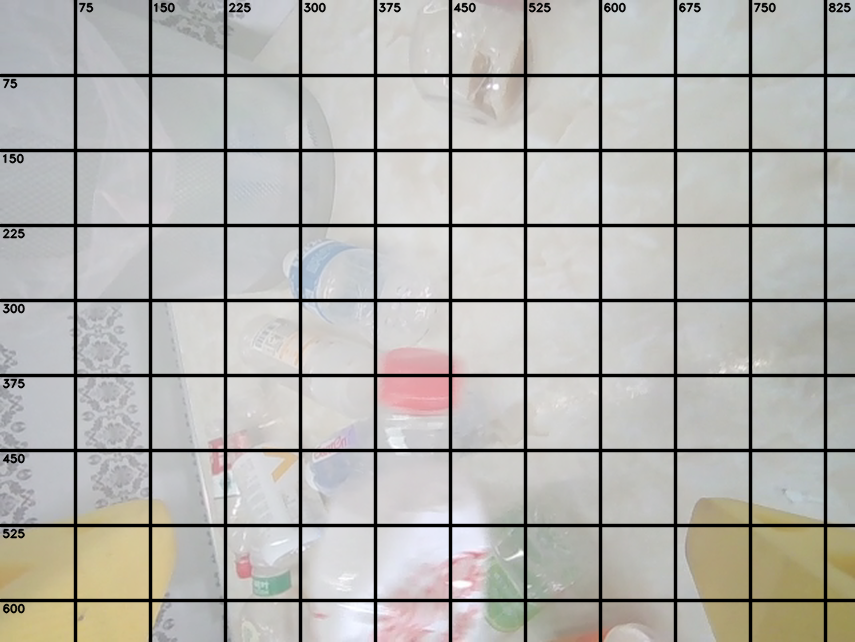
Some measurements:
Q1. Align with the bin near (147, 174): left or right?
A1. left

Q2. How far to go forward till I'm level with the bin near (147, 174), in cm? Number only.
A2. 27.1

